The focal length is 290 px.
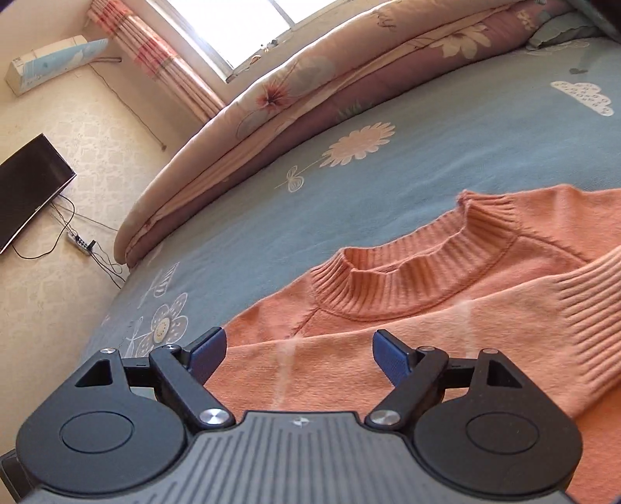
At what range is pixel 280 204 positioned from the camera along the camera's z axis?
48.0cm

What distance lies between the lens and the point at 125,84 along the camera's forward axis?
186.8 centimetres

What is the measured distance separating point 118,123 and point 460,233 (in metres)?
2.52

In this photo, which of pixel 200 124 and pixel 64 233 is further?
pixel 200 124

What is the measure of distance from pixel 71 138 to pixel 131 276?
140.3 cm

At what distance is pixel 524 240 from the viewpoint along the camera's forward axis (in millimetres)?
154

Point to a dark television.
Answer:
(27, 186)

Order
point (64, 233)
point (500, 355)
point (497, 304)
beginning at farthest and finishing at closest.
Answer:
point (64, 233) > point (497, 304) > point (500, 355)

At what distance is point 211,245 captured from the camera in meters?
0.57

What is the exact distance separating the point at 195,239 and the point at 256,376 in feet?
1.76

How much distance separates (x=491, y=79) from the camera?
340 millimetres

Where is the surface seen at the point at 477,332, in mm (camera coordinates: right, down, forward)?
(104, 39, 145)

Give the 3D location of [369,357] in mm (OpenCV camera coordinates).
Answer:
(46, 61, 185)

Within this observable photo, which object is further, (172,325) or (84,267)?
(84,267)

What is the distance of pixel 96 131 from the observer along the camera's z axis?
1.61 metres

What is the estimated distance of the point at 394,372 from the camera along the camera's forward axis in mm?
105

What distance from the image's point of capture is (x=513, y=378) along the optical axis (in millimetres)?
63

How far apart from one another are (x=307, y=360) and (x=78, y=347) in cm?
164.2
